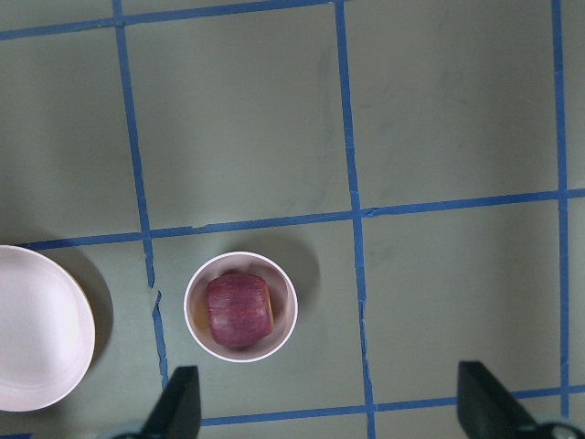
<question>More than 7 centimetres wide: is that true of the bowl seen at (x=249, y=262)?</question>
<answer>yes</answer>
